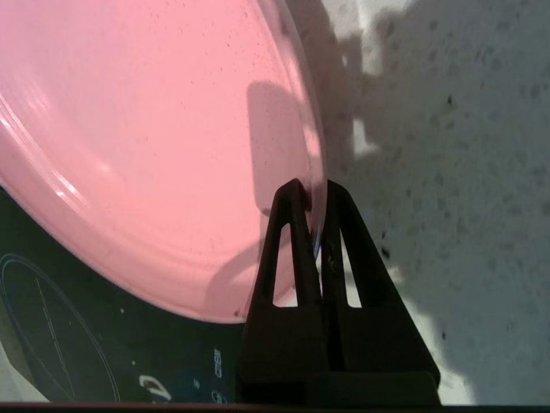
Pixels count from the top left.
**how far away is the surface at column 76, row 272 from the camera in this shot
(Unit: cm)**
That's 29.0 centimeters.

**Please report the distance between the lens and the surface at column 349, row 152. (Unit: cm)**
12.9 centimeters, roughly.

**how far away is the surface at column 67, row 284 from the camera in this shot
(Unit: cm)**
I'd estimate 30.9 centimeters.

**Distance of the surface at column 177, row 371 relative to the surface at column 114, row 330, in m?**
I'd say 0.070 meters.

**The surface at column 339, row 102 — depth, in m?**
Estimated at 0.124 meters.

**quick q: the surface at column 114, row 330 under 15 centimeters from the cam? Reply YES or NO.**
NO

